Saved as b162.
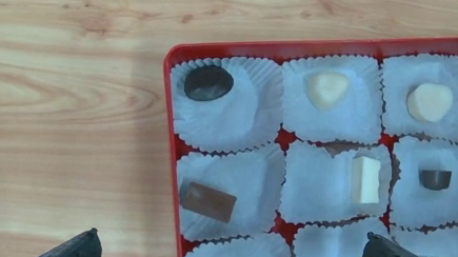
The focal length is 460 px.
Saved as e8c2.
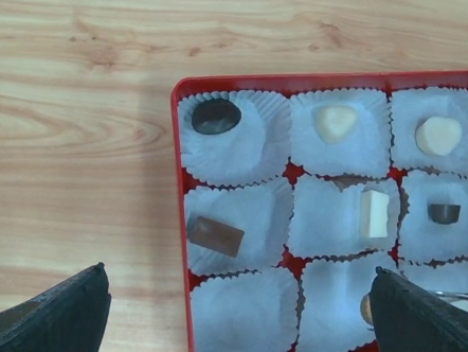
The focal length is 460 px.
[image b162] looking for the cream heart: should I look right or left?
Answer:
right
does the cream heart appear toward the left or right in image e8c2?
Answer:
right
